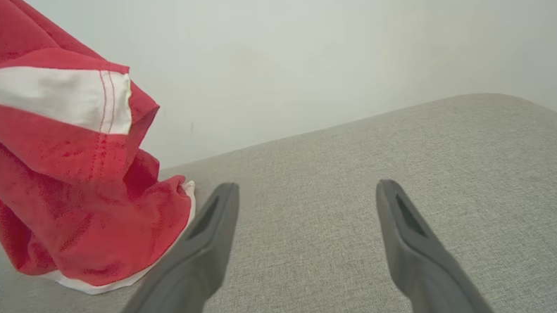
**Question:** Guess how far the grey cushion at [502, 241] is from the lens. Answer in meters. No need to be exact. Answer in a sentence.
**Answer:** In this image, the depth of the grey cushion at [502, 241] is roughly 0.22 m.

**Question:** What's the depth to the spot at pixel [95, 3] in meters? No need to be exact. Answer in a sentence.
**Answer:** Relative to the camera, the spot at pixel [95, 3] sits at a depth of 0.57 m.

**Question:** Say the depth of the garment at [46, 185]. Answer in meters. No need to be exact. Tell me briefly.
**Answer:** The garment at [46, 185] is at a depth of 0.25 m.

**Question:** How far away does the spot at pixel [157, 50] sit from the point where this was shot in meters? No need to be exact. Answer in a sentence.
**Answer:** Relative to the camera, the spot at pixel [157, 50] sits at a depth of 0.60 m.

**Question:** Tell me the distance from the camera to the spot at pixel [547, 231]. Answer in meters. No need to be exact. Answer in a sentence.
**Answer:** The distance between the lens and the spot at pixel [547, 231] is 0.21 m.

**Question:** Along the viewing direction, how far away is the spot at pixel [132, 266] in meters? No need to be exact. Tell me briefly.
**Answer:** The depth of the spot at pixel [132, 266] is 0.27 m.

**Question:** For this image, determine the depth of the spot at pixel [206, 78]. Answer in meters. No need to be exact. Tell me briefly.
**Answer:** The depth of the spot at pixel [206, 78] is 0.62 m.

